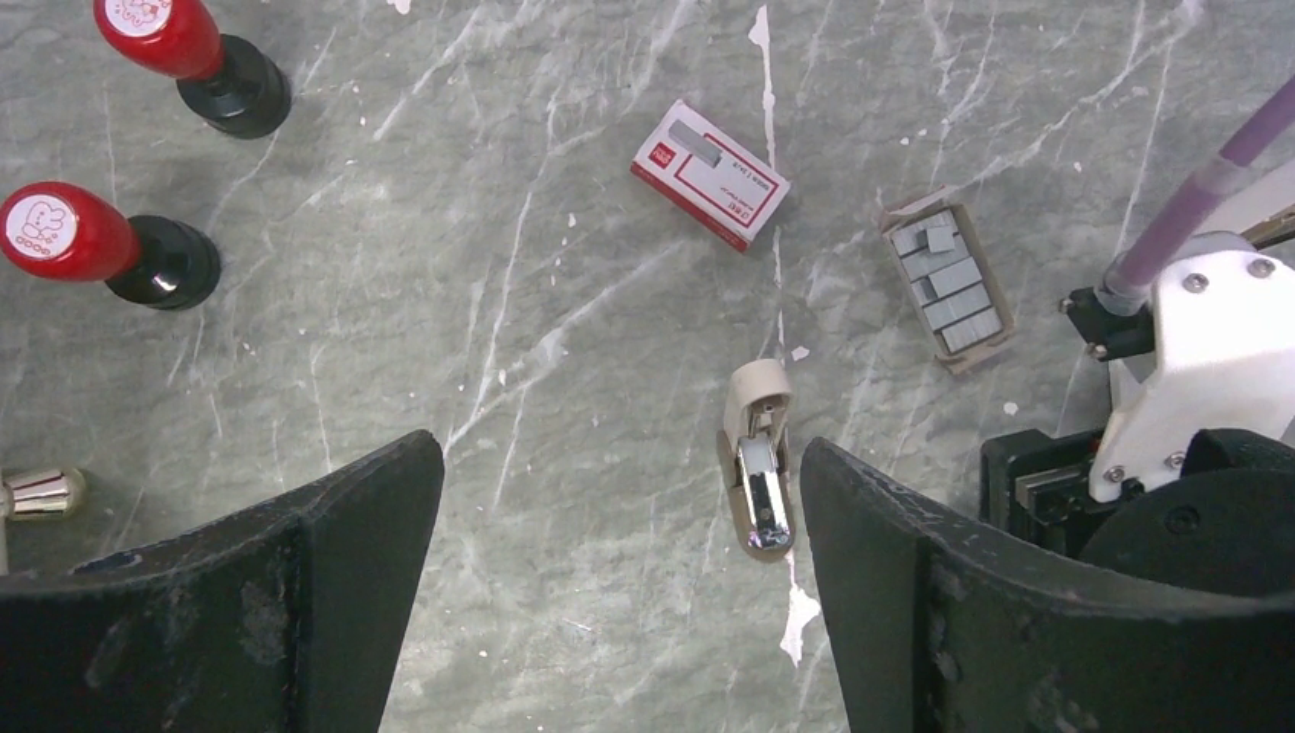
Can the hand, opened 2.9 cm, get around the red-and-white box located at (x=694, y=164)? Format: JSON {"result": false}
